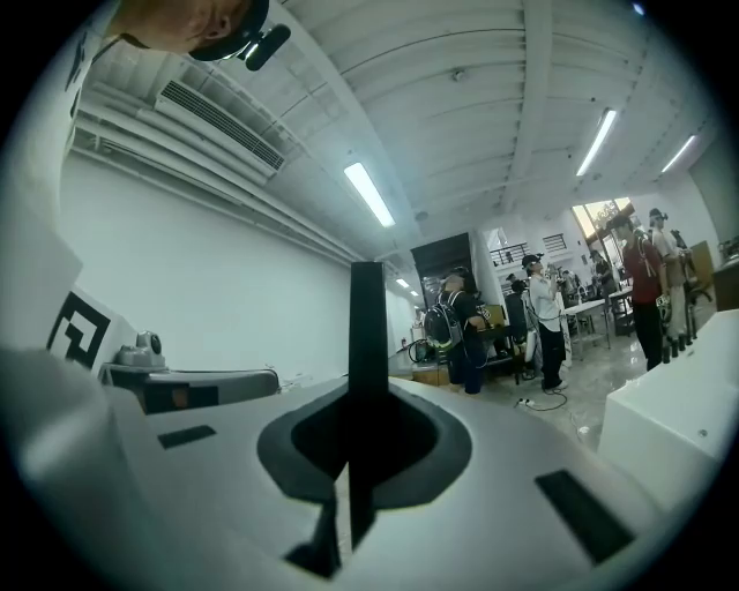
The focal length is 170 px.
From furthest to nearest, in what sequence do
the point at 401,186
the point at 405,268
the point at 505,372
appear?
1. the point at 405,268
2. the point at 505,372
3. the point at 401,186

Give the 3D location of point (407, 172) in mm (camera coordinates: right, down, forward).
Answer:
(452, -1438, 1815)

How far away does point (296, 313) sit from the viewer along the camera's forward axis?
2.133m

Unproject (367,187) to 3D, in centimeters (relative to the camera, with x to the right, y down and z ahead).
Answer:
(-1.3, -106.0, 159.7)

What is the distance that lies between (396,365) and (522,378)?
243.1 centimetres

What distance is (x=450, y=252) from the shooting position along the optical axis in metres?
3.503

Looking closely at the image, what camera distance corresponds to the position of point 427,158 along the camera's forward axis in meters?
1.635

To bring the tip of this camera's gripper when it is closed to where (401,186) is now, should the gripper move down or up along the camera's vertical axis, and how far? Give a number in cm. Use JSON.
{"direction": "up", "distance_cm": 130.2}

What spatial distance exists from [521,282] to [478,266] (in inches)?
37.41

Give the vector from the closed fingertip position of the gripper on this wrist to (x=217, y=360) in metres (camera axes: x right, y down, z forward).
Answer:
(-1.297, 0.532, 1.061)

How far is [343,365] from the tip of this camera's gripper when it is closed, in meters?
2.857

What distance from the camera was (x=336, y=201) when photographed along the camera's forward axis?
2.150 meters

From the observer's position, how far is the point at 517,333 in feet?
7.477

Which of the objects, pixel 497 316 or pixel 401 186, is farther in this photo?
pixel 497 316

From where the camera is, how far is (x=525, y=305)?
159.1 cm

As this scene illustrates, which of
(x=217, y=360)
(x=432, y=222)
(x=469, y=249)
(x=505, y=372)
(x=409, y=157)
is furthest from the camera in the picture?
(x=469, y=249)

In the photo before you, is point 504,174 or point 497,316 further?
point 497,316

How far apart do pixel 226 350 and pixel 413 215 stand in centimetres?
270.7

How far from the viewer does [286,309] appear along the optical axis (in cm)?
200.6

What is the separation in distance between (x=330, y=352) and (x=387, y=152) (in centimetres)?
268.4

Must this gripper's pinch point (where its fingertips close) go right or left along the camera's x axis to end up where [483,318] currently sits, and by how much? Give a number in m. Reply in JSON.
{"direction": "right", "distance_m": 1.058}

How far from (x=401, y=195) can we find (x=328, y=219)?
1136mm

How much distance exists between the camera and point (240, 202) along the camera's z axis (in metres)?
1.523

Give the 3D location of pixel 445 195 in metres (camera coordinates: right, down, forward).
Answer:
(1.115, -1.429, 2.247)

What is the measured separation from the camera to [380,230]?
2.976m

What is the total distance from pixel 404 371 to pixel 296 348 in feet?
6.677
